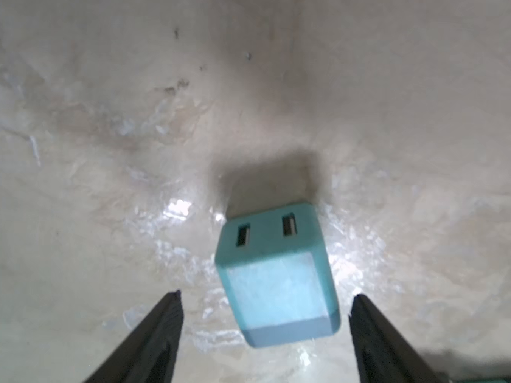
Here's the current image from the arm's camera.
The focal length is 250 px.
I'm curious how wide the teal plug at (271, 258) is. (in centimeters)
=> 3.9 centimeters
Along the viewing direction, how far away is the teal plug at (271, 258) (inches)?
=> 3.4 inches
